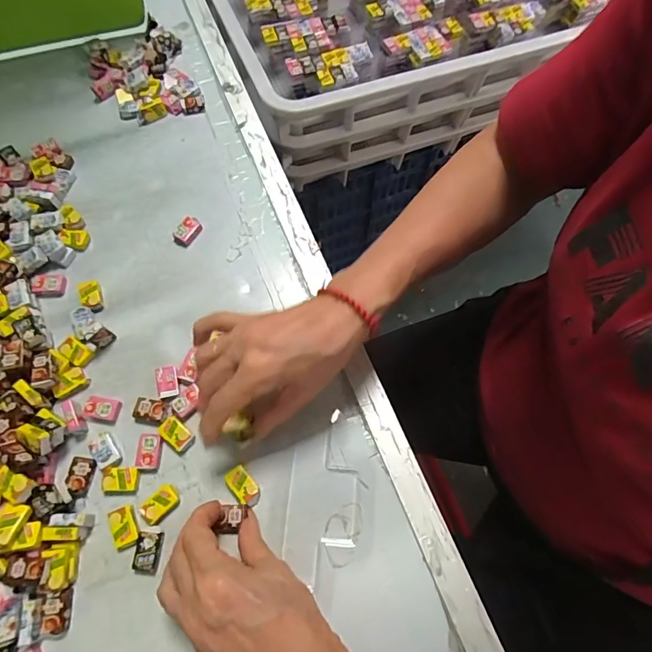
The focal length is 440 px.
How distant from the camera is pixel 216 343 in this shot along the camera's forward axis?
320mm

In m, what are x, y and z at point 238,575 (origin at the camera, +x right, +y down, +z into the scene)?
(-0.050, 0.143, 0.252)

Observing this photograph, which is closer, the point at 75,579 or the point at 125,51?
the point at 75,579

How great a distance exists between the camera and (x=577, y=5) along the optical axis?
2.247 feet

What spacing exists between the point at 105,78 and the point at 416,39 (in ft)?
1.370

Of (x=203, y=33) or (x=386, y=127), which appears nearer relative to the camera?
(x=203, y=33)

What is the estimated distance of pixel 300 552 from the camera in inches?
12.62

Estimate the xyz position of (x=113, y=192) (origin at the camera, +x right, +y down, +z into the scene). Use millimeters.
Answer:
(-216, -135, 448)

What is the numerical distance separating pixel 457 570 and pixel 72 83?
637mm

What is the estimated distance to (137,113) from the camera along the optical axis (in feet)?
1.593

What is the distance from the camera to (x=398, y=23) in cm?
64.4

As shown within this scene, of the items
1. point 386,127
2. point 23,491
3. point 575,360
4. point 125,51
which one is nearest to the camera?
point 575,360

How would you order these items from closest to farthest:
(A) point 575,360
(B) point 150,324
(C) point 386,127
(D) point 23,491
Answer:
(A) point 575,360
(D) point 23,491
(B) point 150,324
(C) point 386,127

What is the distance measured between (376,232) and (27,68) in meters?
0.693

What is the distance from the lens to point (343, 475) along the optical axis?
1.123ft

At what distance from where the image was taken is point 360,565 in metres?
0.322

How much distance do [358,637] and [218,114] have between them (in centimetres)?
50.8

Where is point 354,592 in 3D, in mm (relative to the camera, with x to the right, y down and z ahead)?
(21, 191, 315)

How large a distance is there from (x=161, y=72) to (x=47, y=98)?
0.134 metres

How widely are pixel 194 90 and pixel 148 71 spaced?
6.5 cm

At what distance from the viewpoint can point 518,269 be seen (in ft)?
1.647

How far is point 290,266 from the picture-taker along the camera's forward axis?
411 millimetres

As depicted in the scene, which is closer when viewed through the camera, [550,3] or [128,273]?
[128,273]
